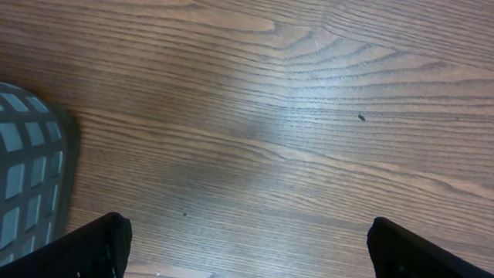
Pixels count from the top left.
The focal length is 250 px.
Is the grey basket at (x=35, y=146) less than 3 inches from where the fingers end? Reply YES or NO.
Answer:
NO.
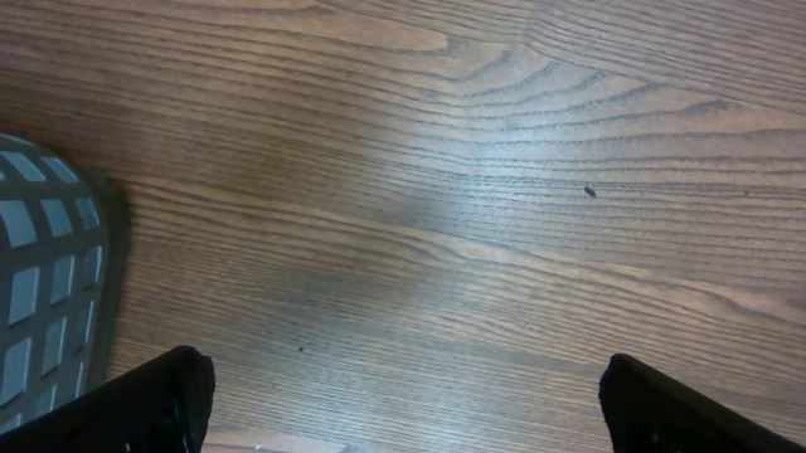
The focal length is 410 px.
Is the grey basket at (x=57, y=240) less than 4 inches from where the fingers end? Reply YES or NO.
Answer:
NO.
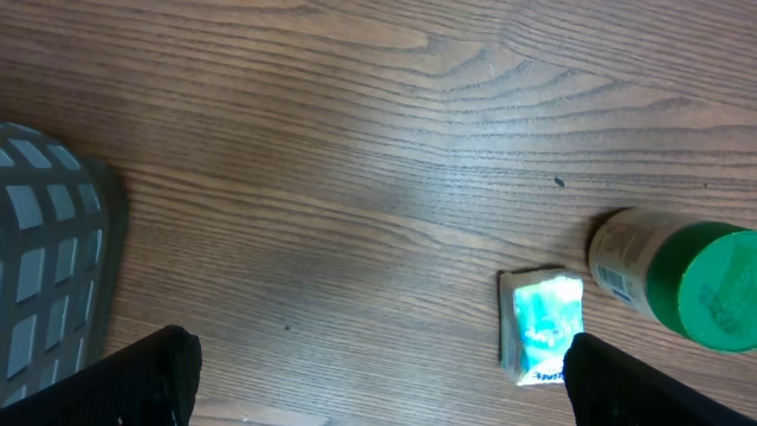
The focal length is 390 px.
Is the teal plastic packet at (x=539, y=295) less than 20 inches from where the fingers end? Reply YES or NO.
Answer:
YES.
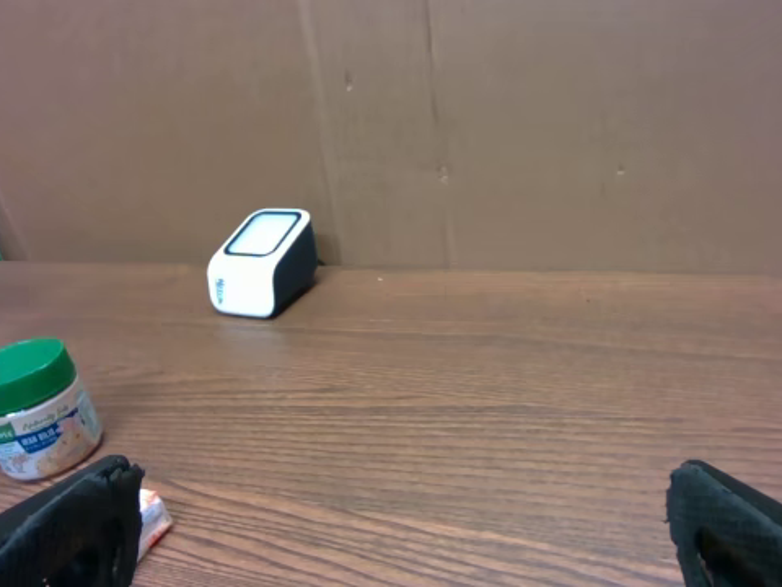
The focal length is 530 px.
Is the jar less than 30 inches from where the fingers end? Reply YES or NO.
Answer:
YES.
